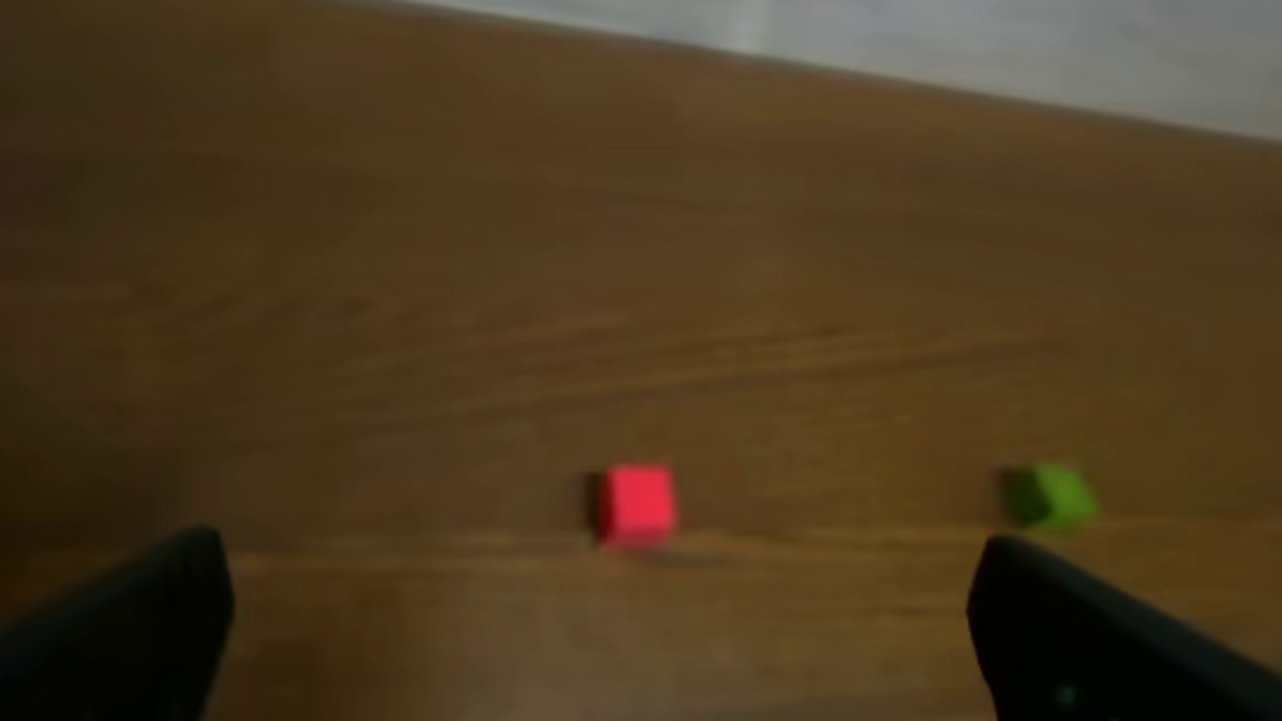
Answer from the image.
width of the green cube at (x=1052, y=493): 0.048 meters.
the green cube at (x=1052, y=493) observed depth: 0.389 meters.
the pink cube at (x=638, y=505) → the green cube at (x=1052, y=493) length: 0.224 meters.
